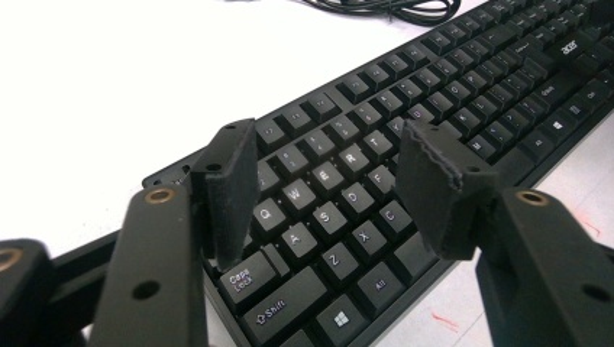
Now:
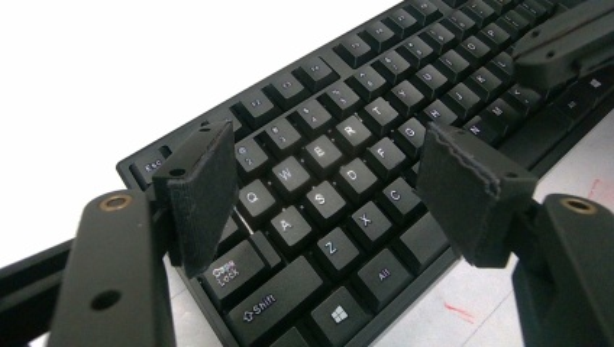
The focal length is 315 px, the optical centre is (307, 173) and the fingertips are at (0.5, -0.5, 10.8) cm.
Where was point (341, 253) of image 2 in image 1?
[342, 265]
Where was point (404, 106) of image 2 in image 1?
[398, 138]
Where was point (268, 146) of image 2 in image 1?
[279, 169]
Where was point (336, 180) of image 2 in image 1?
[339, 200]
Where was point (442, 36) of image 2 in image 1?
[429, 80]
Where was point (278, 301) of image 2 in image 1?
[288, 306]
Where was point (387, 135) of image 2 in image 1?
[382, 163]
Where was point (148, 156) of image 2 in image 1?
[172, 174]
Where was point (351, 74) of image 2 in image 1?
[351, 109]
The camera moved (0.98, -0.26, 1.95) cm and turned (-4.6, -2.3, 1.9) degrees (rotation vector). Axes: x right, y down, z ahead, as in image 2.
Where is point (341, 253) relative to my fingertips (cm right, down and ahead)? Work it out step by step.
Match in image 1: (342, 265)
Lens distortion: small
Corrected for the turn = (342, 265) rotated by (4.6, 2.3, -1.9) degrees = (357, 237)
Disparity in x = 357 - 341 = 16 px
Pixels from centre = 357 - 307 = 50 px
Depth = (focal length * move right - pixels from centre * move ahead) / disparity = (315 * 0.98 - 50 * 1.95) / 16 = (308.7 - 97.5) / 16 = 211.2 / 16 = 13.2 cm
Right of the camera = (x - centre x) * depth / focal length = (341 - 307) * 13.2 / 315 = 1.4 cm
Down from the camera = (y - centre y) * depth / focal length = (253 - 173) * 13.2 / 315 = 3.4 cm
From the fingertips = (right, down, depth) - fingertips = (1.4, 3.4, 13.2) - (0.5, -0.5, 10.8) = (0.9, 3.9, 2.4) cm
Between the fingers? no
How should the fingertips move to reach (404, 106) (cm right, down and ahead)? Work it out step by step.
Match in image 1: (398, 138)
Lens distortion: small
Corrected for the turn = (398, 138) rotated by (4.6, 2.3, -1.9) degrees = (411, 108)
Disparity in x = 411 - 404 = 7 px, too small to triangulate
Depth ≈ 15.9 cm
Right of the camera = (x - centre x) * depth / focal length = (404 - 307) * 15.9 / 315 = 4.9 cm
Down from the camera = (y - centre y) * depth / focal length = (106 - 173) * 15.9 / 315 = -3.4 cm
From the fingertips = (right, down, depth) - fingertips = (4.9, -3.4, 15.9) - (0.5, -0.5, 10.8) = (4.4, -2.9, 5.1) cm
Between the fingers? no
